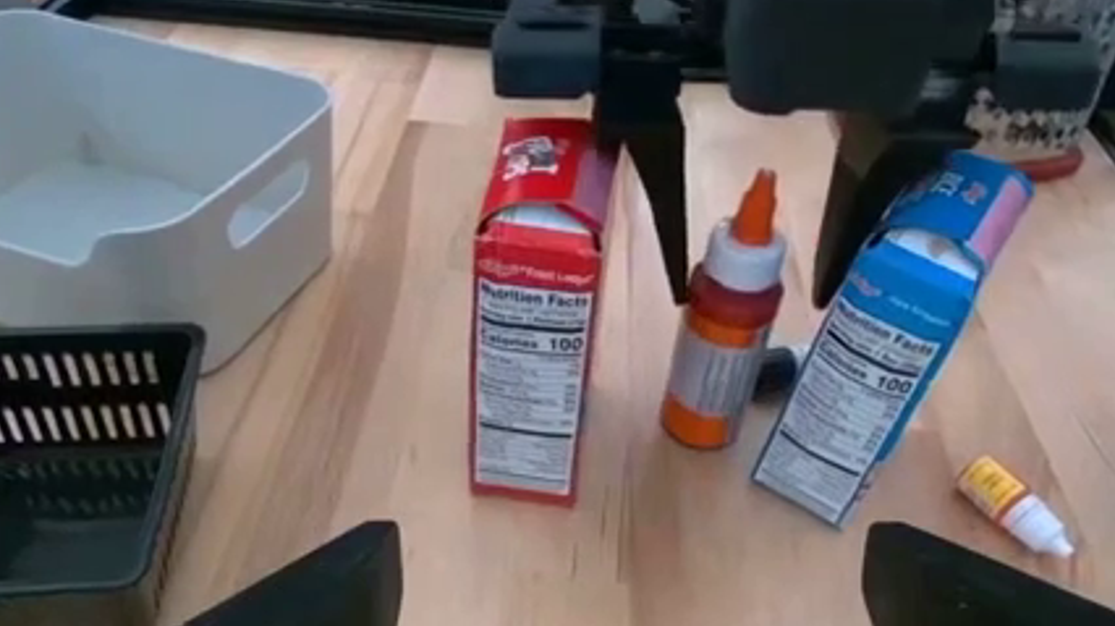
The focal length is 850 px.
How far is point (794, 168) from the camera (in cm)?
52.8
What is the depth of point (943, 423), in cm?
38.0
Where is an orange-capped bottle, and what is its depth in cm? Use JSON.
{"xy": [726, 318], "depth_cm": 30.6}
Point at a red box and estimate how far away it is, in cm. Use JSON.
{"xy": [550, 171], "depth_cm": 25.8}
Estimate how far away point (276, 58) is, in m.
0.579
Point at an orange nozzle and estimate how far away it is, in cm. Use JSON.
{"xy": [755, 216], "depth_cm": 28.7}
